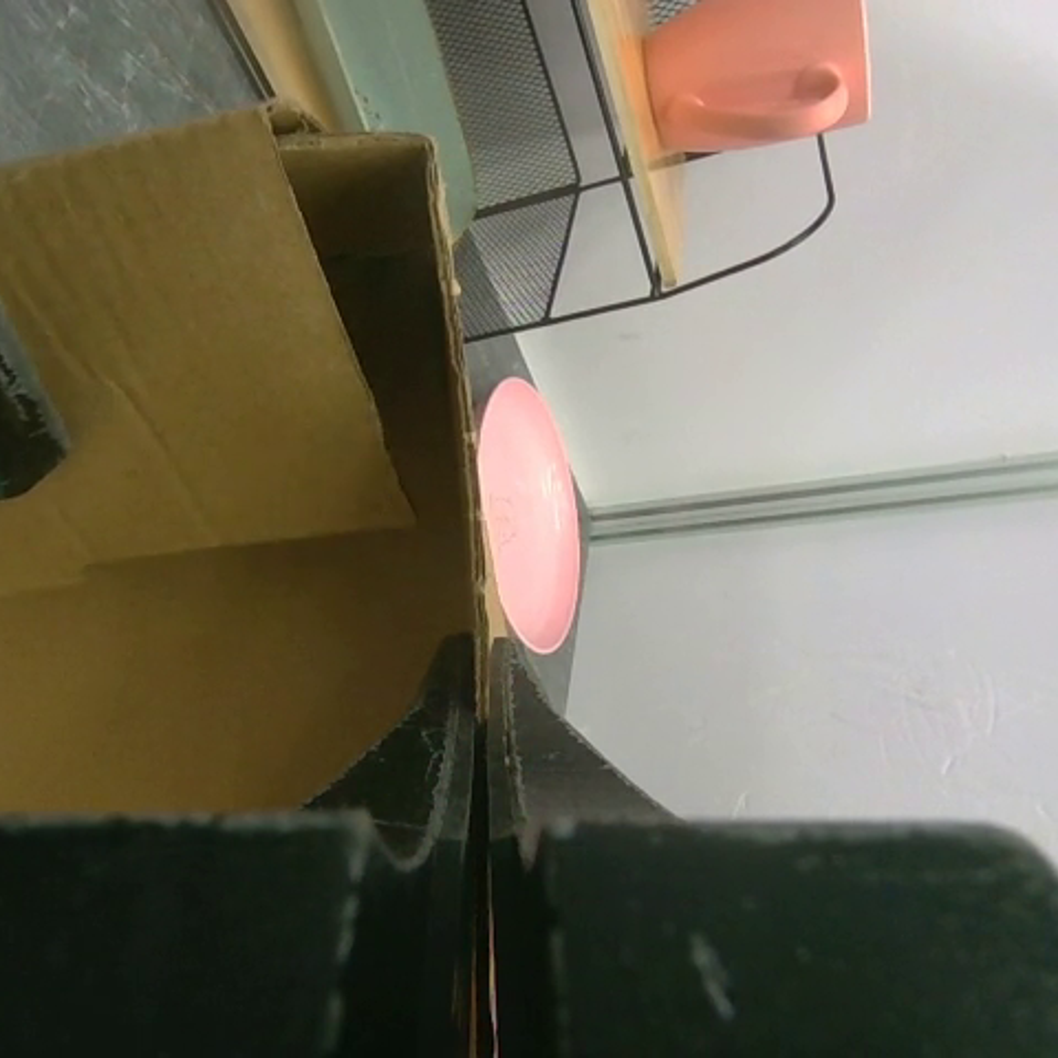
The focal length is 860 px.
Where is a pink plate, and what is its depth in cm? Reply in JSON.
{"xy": [525, 472], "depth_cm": 66.9}
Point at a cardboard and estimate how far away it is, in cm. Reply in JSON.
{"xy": [192, 627], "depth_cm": 16.3}
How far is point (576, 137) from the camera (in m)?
0.573
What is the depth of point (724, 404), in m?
0.769
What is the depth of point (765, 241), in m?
0.647
